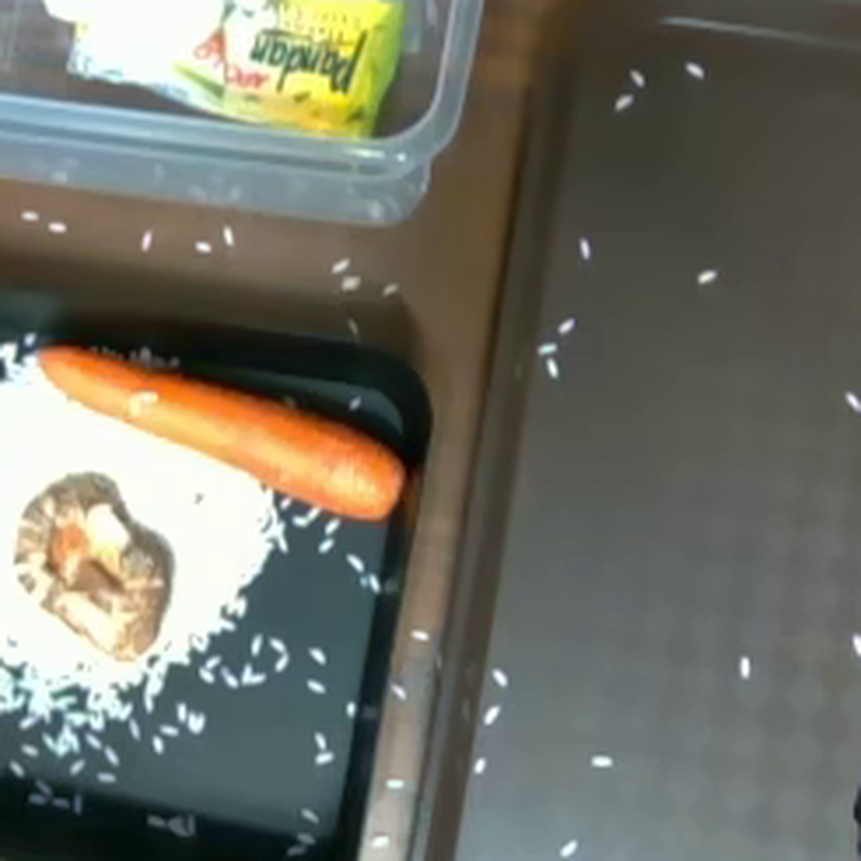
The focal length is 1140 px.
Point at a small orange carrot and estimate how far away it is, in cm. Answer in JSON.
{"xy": [292, 449], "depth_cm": 38.7}
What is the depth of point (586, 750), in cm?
38.7
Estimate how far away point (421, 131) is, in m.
0.323
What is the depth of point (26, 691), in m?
0.407
